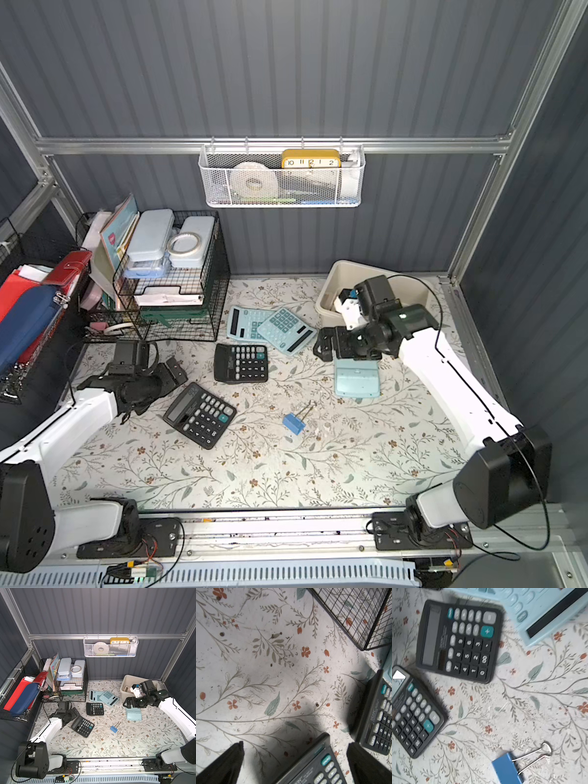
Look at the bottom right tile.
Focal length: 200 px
Q: Tell me how much more distant the point at x=401, y=642 is than the point at x=491, y=610. Report lengths in centimetres. Return JSON.
A: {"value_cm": 14.4}
Q: How far does the camera sit from the point at x=585, y=782? Report lengths in centimetres. Return JSON.
A: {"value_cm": 25.4}
Q: How far is the point at x=476, y=601 from me, looking through this camera? Report lengths in centimetres. Return JSON.
A: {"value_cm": 38.3}
Q: Judging from the image, how far is the point at x=435, y=775 from the point at x=585, y=782? Report lengths in centimetres. Return JSON.
A: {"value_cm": 28.9}
Q: I want to know how far the point at x=561, y=638 is from the camera. Report lengths in centimetres. Return JSON.
A: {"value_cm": 29.2}
Q: Please report the distance between the lens and the point at x=467, y=657. Report lengths in centimetres. Return JSON.
A: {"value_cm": 35.8}
Q: Please report the distance between the lens and the point at x=435, y=775. Report lengths in centimetres. Return JSON.
A: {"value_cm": 41.0}
